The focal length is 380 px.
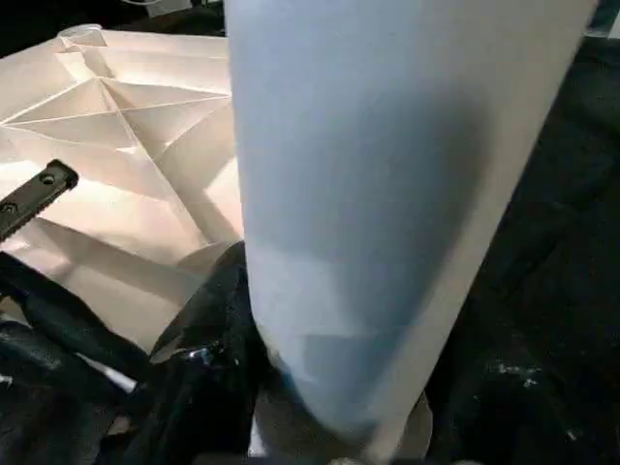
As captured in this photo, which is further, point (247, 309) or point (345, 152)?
point (247, 309)

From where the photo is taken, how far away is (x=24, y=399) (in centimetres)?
19.7

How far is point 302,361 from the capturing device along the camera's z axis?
6.7cm

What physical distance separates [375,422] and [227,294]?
0.039m

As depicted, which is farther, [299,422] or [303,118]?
[299,422]

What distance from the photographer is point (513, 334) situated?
6.5 centimetres

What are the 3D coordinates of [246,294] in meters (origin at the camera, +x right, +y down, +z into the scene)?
(-0.012, 0.012, 0.075)

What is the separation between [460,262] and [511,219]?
24.5 cm

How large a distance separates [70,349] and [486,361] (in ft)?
0.458

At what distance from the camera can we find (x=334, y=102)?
4.1cm

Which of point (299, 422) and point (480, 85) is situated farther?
point (299, 422)

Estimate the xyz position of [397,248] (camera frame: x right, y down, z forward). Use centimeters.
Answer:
(1.2, 0.2, 5.0)

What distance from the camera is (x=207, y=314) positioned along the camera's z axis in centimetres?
6.8

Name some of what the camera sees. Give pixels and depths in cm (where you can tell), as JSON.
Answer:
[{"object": "black toothed bar", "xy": [34, 194]}, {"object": "round white corner socket", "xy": [292, 426], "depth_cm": 8.0}]

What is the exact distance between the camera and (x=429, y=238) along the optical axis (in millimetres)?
50

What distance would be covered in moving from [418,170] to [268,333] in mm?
40

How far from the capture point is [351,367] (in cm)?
6.5

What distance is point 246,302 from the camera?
0.240ft
